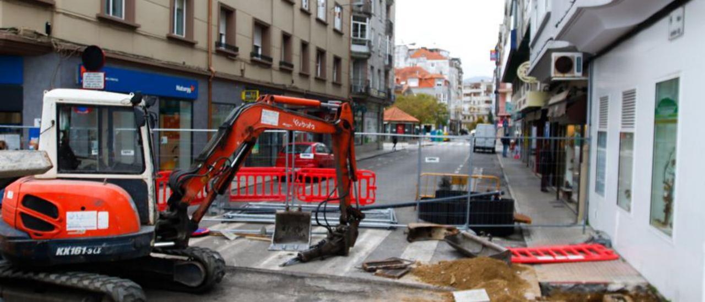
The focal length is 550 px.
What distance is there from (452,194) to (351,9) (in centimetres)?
2577

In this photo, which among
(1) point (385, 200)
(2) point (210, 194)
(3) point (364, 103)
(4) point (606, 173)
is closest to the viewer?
(2) point (210, 194)

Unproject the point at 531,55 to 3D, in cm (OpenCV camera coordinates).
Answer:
(563, -300, 1733)

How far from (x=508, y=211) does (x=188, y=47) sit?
12.2m

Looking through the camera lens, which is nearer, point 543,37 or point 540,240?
point 540,240

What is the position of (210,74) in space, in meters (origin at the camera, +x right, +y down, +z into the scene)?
(-4.88, -2.64, 19.00)

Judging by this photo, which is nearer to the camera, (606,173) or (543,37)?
(606,173)

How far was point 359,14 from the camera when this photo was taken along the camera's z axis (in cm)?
3656

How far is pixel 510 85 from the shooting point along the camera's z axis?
213 feet

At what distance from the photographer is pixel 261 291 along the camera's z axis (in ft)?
22.9

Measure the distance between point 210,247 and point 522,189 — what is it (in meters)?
11.3

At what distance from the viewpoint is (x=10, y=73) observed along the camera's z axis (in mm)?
13141

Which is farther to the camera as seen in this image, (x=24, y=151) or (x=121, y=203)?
(x=121, y=203)

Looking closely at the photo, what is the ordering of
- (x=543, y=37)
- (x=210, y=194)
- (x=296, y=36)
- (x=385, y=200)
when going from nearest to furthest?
(x=210, y=194)
(x=385, y=200)
(x=543, y=37)
(x=296, y=36)

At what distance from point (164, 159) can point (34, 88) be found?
4.39 meters

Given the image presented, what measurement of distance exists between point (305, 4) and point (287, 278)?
71.8 ft

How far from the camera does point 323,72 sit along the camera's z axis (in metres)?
30.3

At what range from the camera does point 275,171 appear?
1146 centimetres

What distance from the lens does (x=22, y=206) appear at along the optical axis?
17.7 ft

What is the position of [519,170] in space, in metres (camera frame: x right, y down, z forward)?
(7.54, 0.86, 24.91)

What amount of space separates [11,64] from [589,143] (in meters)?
13.0

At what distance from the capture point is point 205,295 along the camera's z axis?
21.9 feet

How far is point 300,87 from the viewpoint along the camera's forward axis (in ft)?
88.4
